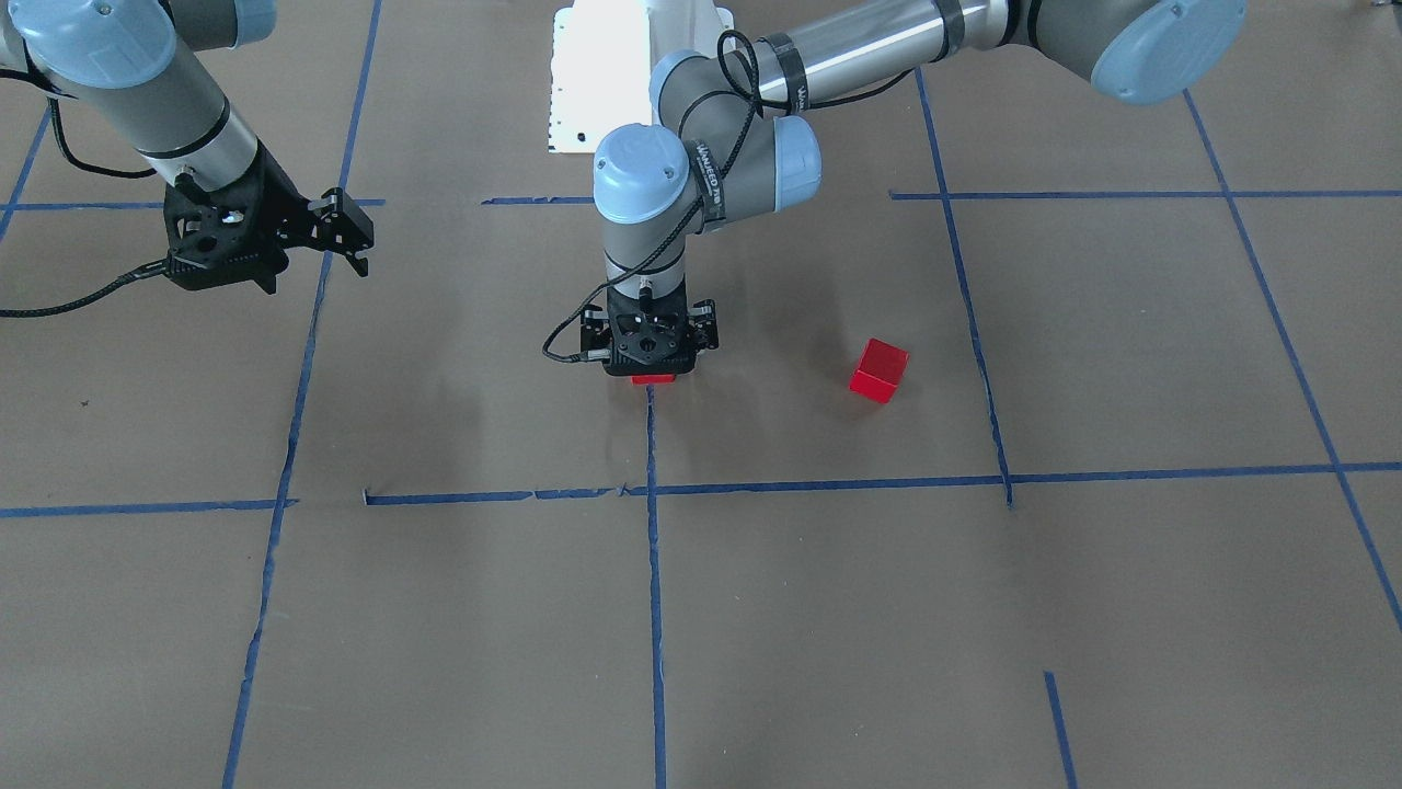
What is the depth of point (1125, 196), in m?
1.033
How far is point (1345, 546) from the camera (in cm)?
84.4
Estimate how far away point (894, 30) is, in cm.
72.8
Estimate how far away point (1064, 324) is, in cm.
94.7
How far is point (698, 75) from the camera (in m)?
0.710
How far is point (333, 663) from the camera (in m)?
0.750
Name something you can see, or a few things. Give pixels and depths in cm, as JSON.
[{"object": "red block tilted", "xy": [877, 376], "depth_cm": 84.9}]
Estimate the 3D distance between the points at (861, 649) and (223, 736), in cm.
62.5
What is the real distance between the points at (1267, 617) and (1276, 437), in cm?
21.9
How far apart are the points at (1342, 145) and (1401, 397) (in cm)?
41.4
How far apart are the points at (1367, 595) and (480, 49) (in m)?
1.294
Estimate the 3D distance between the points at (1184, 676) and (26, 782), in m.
1.124
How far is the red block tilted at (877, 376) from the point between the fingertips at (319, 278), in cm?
59.4
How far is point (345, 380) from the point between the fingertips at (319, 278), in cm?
16.1
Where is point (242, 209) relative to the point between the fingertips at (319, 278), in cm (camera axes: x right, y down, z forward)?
2.5, -2.7, -16.6
